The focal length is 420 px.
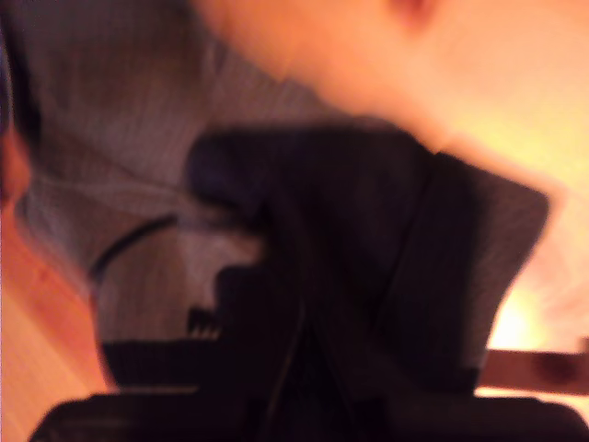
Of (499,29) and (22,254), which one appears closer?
(499,29)

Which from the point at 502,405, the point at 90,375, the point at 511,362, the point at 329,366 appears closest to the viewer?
the point at 502,405

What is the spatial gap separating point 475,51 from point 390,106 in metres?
0.038

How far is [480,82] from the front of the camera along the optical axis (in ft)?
0.533

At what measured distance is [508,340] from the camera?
0.153 m

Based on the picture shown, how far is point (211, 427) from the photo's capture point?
0.172 feet

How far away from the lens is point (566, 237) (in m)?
0.152

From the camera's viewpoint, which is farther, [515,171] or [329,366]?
[515,171]

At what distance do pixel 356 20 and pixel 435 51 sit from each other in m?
0.035

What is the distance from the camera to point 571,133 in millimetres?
154

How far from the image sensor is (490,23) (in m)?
0.163

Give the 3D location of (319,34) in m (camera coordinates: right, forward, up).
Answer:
(0.008, 0.177, 0.079)

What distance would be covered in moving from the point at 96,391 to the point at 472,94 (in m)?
0.199

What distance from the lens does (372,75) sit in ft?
0.562

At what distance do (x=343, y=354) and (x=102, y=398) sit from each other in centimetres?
5.1

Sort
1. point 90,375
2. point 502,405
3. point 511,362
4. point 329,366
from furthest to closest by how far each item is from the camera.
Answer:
point 90,375, point 511,362, point 329,366, point 502,405

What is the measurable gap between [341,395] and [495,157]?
0.117m

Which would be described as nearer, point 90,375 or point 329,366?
point 329,366

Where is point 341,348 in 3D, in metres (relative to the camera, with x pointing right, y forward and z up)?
(0.010, 0.096, -0.029)

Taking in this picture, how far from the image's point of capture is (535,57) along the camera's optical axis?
0.522 feet

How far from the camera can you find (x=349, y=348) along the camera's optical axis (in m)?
0.096

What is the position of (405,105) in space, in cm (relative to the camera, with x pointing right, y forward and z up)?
(4.2, 16.7, 4.6)
